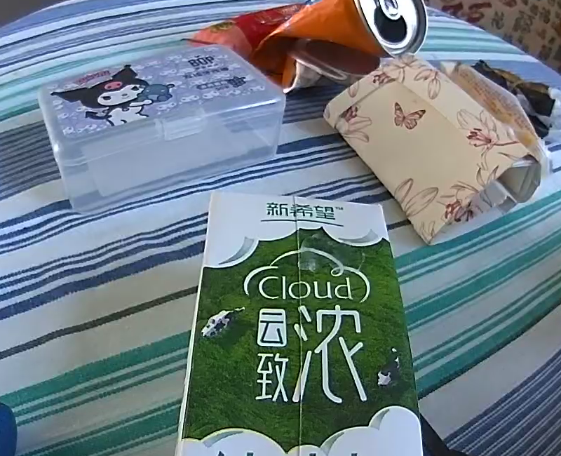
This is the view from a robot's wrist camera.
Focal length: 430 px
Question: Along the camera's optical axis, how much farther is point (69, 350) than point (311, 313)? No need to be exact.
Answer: Approx. 1 in.

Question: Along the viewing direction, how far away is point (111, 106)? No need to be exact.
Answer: Approx. 6 in.

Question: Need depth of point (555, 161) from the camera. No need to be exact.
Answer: Approx. 9 in.

